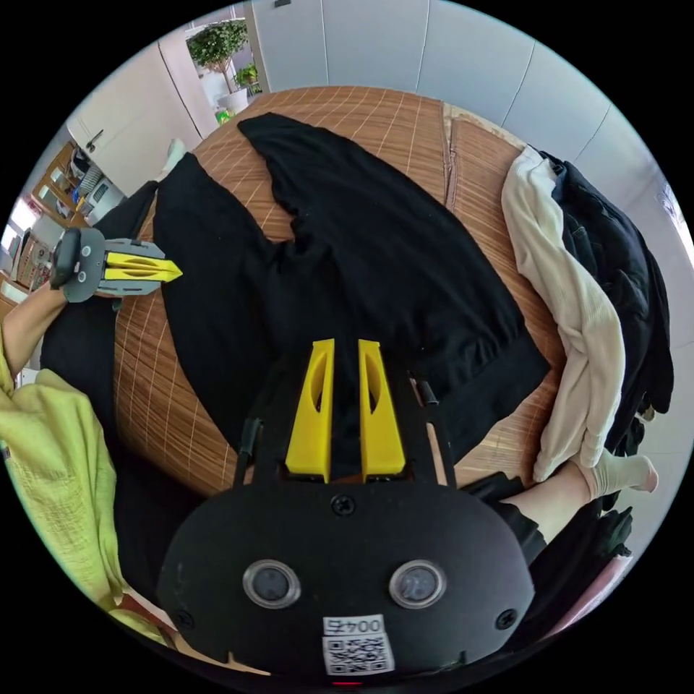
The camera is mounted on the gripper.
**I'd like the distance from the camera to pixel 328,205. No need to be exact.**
Somewhere near 30 centimetres.

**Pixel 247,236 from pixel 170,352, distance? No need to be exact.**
About 26 centimetres.

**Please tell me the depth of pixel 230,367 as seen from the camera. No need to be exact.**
Depth: 27 centimetres.

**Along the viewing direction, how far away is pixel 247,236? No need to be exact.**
The camera is 30 centimetres from pixel 247,236.

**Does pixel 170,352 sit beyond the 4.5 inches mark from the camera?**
Yep

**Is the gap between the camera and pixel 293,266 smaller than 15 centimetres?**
Nope

